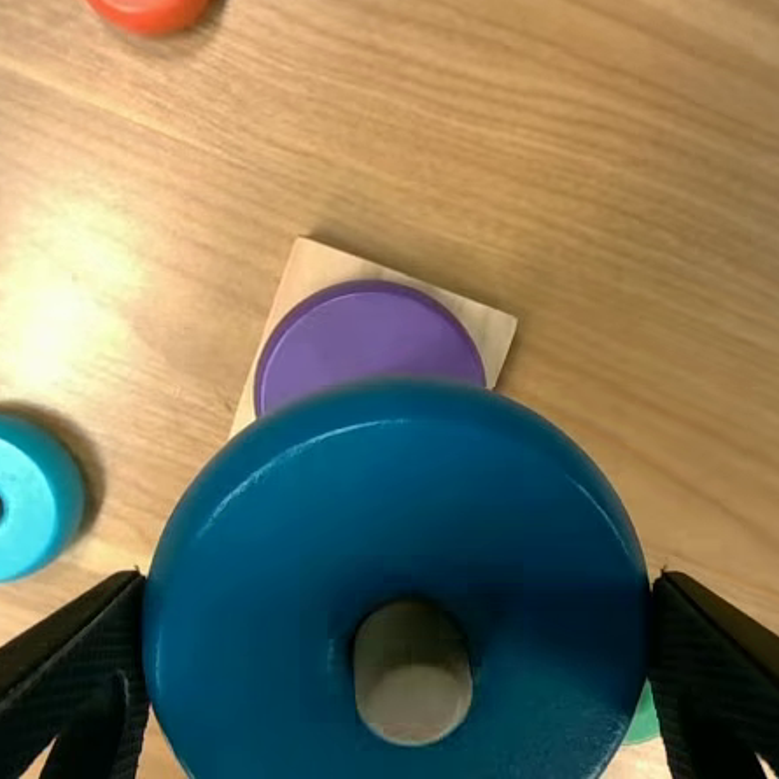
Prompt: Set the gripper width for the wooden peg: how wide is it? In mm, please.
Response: 13 mm

